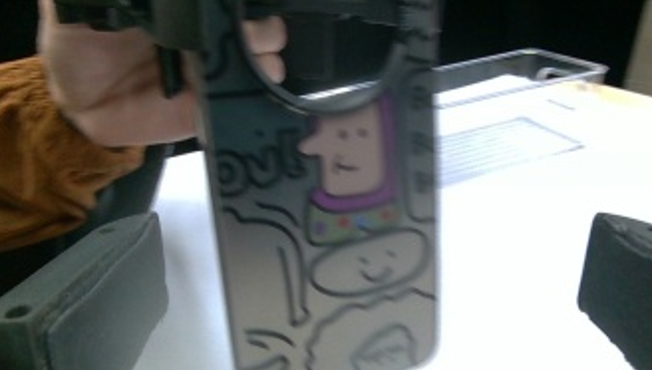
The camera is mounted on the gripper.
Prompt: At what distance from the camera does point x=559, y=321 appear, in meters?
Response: 0.227

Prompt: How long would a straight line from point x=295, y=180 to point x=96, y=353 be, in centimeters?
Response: 7.6

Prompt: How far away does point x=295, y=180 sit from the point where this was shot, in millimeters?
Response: 132

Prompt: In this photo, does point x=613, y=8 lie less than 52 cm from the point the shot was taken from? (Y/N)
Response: N.

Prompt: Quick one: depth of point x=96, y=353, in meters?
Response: 0.067

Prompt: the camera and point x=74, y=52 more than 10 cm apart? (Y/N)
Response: Y.

